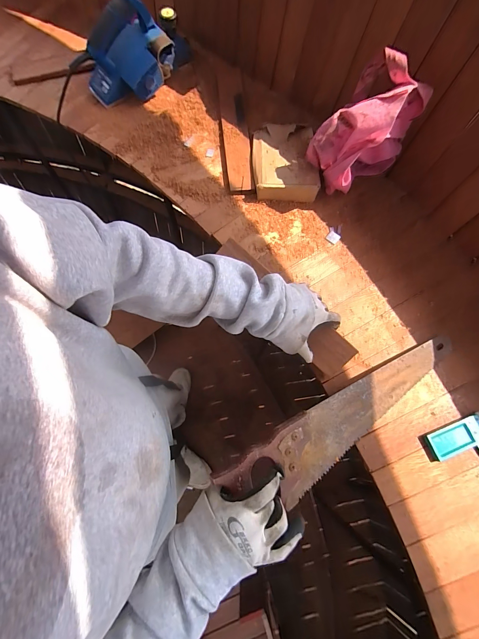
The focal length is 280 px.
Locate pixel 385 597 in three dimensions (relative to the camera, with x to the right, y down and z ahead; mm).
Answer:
(528, 1008, 1002)

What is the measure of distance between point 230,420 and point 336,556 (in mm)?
666

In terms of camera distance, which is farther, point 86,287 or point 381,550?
point 381,550

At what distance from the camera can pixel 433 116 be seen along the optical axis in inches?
20.81

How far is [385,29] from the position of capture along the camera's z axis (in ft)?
1.69

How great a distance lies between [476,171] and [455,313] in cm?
26.8

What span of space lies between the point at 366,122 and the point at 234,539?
0.63 metres

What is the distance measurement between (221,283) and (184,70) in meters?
0.69

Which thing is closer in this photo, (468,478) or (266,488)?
(266,488)

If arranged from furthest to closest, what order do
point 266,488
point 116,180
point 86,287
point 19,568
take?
point 116,180
point 266,488
point 86,287
point 19,568

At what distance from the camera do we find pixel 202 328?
4.345 feet

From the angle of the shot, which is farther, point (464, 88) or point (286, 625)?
point (286, 625)

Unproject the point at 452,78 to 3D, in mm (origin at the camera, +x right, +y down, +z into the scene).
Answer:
(370, -418, 480)

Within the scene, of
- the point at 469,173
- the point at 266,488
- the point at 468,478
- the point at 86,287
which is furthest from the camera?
the point at 469,173

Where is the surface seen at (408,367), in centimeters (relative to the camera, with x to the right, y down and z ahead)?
(28.8, 8.1, 47.1)

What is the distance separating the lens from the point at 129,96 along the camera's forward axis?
668 mm

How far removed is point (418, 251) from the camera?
570 millimetres

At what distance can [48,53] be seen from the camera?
2.341ft

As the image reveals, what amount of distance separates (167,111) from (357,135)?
449mm

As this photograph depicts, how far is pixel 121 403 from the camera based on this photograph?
279mm

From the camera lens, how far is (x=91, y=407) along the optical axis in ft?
0.75

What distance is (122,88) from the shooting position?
65.8cm

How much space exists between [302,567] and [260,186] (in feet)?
4.36
